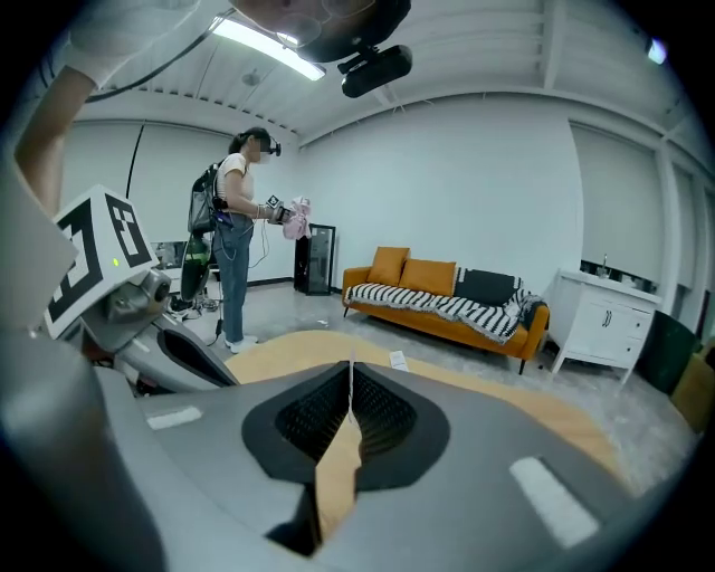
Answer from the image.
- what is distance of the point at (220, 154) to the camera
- 191 centimetres
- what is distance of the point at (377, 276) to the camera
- 181 centimetres
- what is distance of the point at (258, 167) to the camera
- 232 centimetres
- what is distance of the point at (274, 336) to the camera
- 132 centimetres
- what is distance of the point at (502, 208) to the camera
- 127 centimetres
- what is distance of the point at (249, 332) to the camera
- 133 centimetres
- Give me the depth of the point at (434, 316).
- 118 centimetres
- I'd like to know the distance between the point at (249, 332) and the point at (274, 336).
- 25 centimetres
